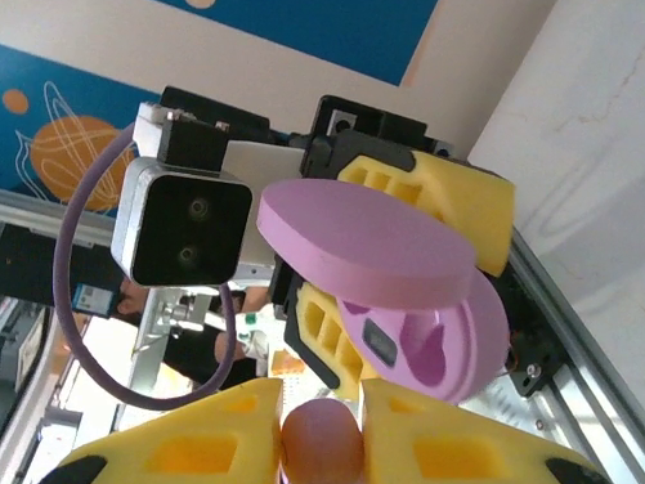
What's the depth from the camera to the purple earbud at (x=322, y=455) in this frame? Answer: 0.084 metres.
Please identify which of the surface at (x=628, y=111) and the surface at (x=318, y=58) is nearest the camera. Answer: The surface at (x=628, y=111).
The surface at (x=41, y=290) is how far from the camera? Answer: 0.865 metres.
